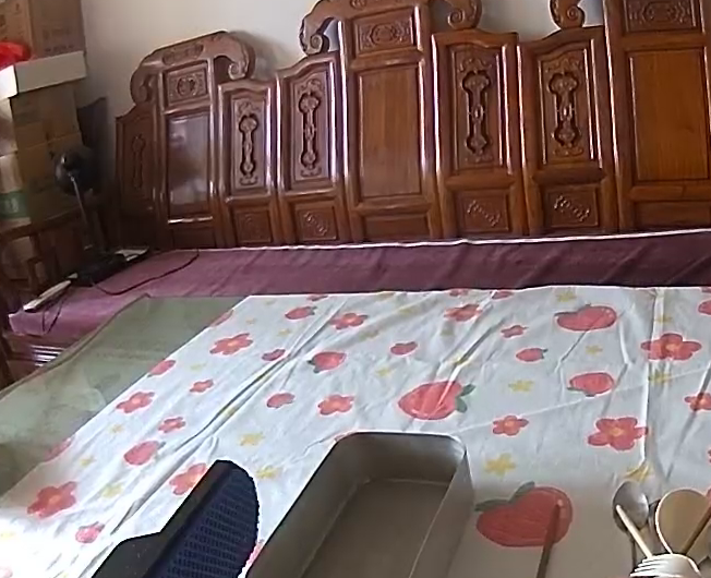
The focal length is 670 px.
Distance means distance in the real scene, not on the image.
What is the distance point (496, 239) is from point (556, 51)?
476mm

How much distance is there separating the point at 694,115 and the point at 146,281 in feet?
4.83

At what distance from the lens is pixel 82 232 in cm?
206.8

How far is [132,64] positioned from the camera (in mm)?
2167

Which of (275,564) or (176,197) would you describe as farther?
(176,197)

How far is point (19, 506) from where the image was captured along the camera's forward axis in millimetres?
682

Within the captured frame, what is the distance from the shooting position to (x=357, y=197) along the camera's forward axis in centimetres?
178.5

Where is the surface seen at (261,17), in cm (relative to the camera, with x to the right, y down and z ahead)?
(-31.3, -79.0, 188.0)

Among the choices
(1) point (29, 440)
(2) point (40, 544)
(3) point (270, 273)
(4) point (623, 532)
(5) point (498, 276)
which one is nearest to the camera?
(4) point (623, 532)

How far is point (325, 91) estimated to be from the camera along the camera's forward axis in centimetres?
178.8

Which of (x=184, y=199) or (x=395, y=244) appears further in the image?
(x=184, y=199)

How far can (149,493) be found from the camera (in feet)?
2.18

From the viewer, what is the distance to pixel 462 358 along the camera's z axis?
2.624 feet

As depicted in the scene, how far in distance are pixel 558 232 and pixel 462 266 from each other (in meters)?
0.29

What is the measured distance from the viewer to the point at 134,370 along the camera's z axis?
3.240 feet

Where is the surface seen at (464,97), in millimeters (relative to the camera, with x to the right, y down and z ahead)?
(256, -473, 1601)

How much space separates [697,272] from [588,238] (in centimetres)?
31.9
